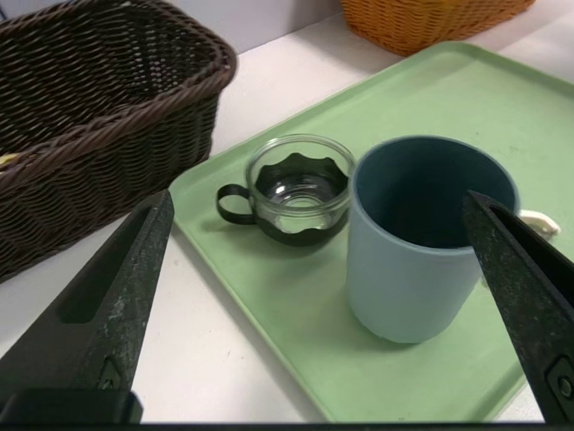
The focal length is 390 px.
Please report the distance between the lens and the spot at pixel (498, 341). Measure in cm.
23.0
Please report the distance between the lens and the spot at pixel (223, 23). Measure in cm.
44.1
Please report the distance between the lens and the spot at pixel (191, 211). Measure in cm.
30.6
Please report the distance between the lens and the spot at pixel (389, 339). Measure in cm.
23.3
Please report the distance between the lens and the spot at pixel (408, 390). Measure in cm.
21.6
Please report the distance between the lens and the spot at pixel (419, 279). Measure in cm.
17.3
